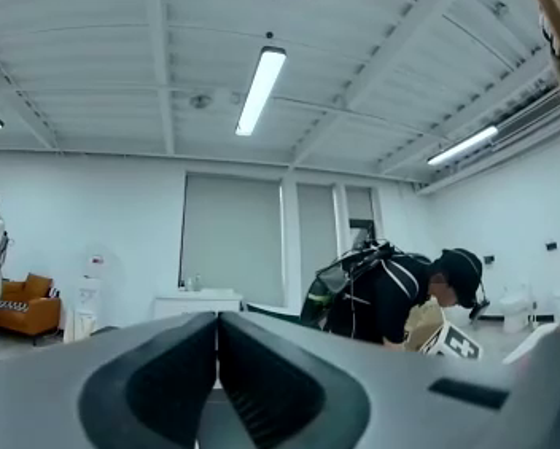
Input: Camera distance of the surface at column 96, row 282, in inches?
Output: About 87.1 inches
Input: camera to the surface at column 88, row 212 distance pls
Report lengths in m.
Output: About 2.497 meters
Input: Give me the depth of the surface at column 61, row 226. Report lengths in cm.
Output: About 231.0 centimeters
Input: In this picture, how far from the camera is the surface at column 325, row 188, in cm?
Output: About 408.5 centimeters
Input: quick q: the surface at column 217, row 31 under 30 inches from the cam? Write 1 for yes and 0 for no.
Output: 0
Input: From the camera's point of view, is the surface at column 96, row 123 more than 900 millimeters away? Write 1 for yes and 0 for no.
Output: 1
